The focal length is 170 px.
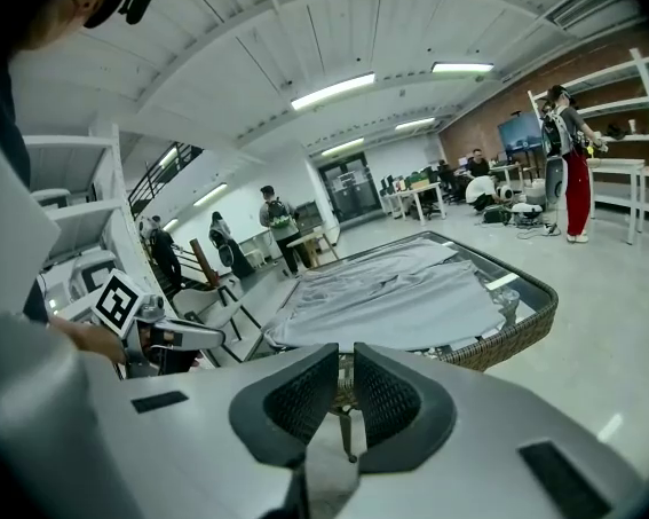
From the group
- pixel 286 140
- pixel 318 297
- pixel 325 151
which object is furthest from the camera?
pixel 325 151

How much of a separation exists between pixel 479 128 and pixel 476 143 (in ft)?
1.459

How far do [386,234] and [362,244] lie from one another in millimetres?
603

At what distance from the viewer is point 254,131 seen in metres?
2.737

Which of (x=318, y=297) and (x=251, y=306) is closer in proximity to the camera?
(x=318, y=297)

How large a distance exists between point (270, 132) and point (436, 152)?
5.124 meters

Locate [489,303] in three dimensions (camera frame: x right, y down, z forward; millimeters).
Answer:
(271, 73, 210)

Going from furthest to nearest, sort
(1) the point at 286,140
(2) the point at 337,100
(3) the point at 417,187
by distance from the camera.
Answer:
(1) the point at 286,140 → (3) the point at 417,187 → (2) the point at 337,100

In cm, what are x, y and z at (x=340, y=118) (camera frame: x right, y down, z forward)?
(29.9, -327.0, 337.0)

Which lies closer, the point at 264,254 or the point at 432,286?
the point at 432,286

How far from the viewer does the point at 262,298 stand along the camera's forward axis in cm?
266.3

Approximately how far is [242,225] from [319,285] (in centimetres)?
469.6

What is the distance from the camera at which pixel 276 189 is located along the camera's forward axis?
420.9 centimetres

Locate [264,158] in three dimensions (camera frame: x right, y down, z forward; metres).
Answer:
(-1.567, -2.569, 4.035)

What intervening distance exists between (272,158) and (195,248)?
287.5 cm

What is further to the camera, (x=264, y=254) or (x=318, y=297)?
(x=264, y=254)

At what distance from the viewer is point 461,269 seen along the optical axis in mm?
326

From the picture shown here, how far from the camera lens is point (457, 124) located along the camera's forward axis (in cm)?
361.0

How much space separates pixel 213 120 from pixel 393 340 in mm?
3440

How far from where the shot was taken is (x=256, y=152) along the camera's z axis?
3.714 m

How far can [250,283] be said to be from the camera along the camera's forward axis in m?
2.900

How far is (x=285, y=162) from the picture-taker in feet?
13.274

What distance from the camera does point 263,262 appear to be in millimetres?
4103
